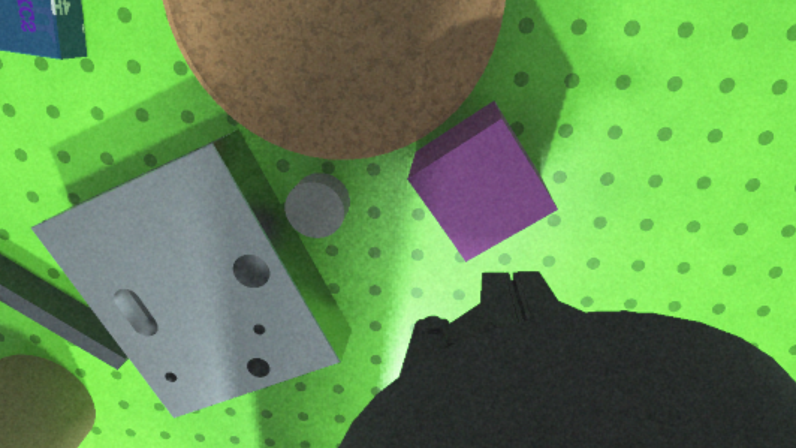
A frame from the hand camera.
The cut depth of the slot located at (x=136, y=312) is 1.0 centimetres.
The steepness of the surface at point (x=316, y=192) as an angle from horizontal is 1 deg.
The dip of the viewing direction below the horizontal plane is 67 deg.
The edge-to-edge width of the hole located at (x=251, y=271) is 1.6 centimetres.
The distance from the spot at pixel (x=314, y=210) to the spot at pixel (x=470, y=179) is 7.4 centimetres.
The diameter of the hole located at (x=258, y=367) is 1.1 centimetres.
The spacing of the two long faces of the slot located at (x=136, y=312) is 1.2 centimetres.
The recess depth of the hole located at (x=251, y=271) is 1.0 centimetres.
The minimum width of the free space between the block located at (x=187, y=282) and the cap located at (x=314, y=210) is 0.6 centimetres.
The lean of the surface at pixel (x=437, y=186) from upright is 90 deg.
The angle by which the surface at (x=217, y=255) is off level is 0 deg.
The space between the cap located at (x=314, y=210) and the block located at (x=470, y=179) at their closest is 3.6 centimetres.
